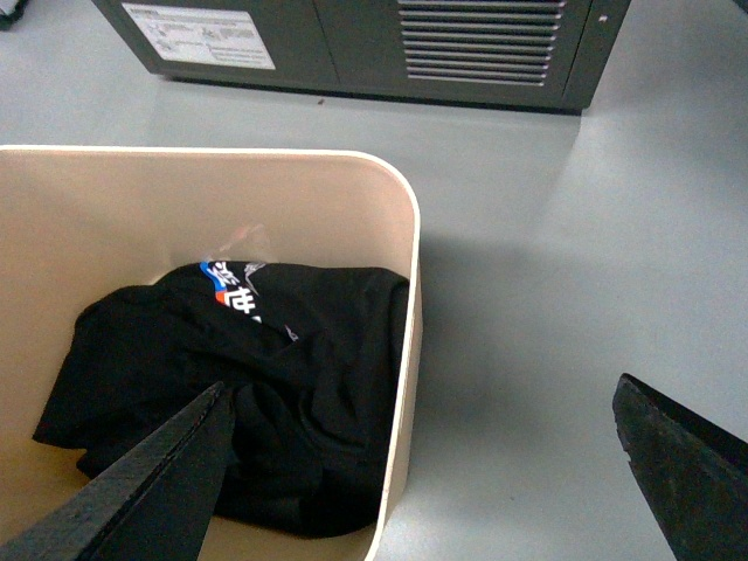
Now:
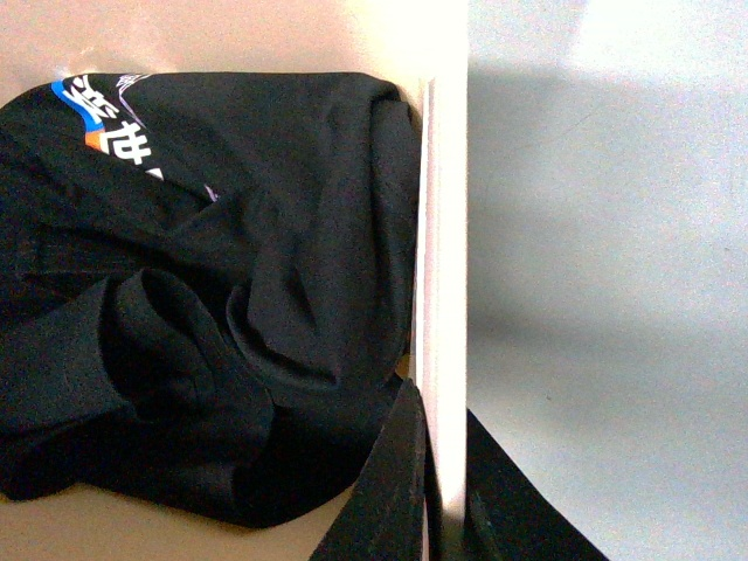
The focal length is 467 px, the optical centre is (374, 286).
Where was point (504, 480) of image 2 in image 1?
on the gripper
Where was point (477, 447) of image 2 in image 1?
on the gripper
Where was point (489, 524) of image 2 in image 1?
on the gripper
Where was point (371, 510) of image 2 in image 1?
on the gripper
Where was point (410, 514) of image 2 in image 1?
on the gripper
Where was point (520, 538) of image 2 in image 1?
on the gripper
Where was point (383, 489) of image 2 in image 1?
on the gripper
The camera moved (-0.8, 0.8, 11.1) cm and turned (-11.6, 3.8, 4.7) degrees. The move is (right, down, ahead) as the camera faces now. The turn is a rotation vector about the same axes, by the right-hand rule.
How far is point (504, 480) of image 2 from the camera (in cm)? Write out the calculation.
Match in image 1: it moves with the camera, so can't triangulate
Depth ≈ 6.8 cm
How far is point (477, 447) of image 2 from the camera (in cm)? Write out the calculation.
Match in image 1: it moves with the camera, so can't triangulate
Depth ≈ 7.4 cm
